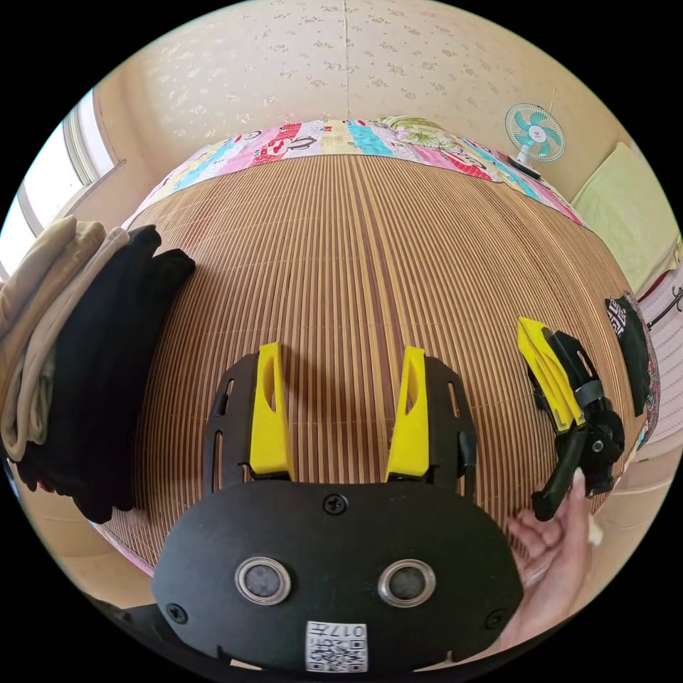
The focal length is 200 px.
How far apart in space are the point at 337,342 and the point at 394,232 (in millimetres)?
185

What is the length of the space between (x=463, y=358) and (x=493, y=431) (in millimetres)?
79

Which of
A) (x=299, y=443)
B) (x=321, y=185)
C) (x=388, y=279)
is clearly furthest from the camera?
(x=321, y=185)

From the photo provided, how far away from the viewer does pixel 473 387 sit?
16.9 centimetres

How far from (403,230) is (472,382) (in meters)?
0.219

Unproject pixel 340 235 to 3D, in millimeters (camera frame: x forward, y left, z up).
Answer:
(248, 8, 152)

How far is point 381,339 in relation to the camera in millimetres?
190

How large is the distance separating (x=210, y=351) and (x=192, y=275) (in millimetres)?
144

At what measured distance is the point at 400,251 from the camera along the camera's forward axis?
23.5 centimetres

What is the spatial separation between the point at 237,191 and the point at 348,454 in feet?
1.737

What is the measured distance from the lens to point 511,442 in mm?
146

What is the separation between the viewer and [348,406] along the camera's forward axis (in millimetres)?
167

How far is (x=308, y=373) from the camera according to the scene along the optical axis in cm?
17.8

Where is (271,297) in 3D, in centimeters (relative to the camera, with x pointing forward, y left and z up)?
(21.1, 8.4, 5.5)

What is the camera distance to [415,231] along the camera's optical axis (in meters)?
0.251

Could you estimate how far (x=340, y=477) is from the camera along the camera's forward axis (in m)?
0.145

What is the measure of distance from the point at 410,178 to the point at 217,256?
1.338 ft

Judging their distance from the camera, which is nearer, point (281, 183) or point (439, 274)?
point (439, 274)

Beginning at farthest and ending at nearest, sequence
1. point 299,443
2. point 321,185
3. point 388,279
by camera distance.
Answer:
point 321,185 → point 388,279 → point 299,443

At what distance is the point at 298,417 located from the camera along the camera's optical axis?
0.537ft

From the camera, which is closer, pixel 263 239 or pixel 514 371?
pixel 514 371

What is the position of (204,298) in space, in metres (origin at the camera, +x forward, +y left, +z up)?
(0.215, 0.183, 0.062)

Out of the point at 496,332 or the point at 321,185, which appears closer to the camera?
the point at 496,332
